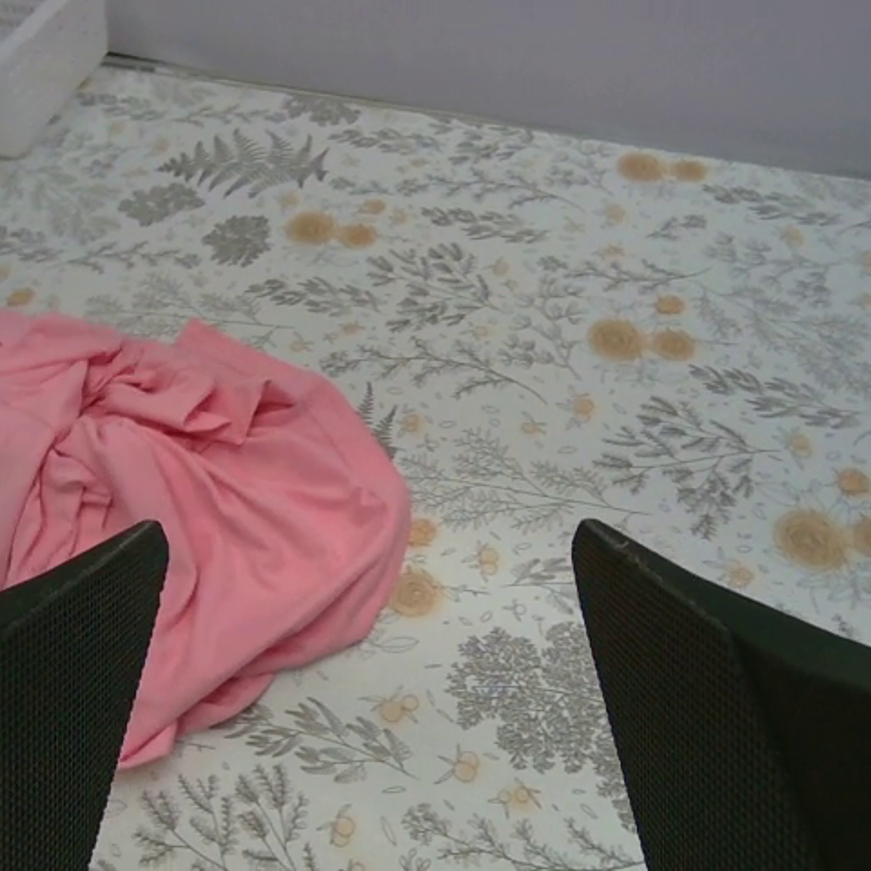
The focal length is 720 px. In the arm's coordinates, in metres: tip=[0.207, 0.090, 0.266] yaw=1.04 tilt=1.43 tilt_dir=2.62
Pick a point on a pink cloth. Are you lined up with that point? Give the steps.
Pink cloth: at (80, 430)
Where the gripper would land if it went straight down: (409, 745)
Error right in the image ≈ -0.193 m
Error up in the image ≈ 0.169 m
Image right, in the arm's axes = (cos(yaw), sin(yaw)) = (cos(1.04), sin(1.04)) = (0.506, 0.862)
Image up, in the arm's axes = (-sin(yaw), cos(yaw)) = (-0.862, 0.506)
Move = error right × image right + error up × image up = -0.193 × (0.506, 0.862) + 0.169 × (-0.862, 0.506) = (-0.243, -0.081) m
Goal = tip + move = (0.207, 0.090) + (-0.243, -0.081) = (-0.036, 0.009) m
Distance to move = √((-0.243)² + (-0.081)²) = 0.256 m
Lined up (within 0.02 m)? 0.256 ≥ 0.02, so no
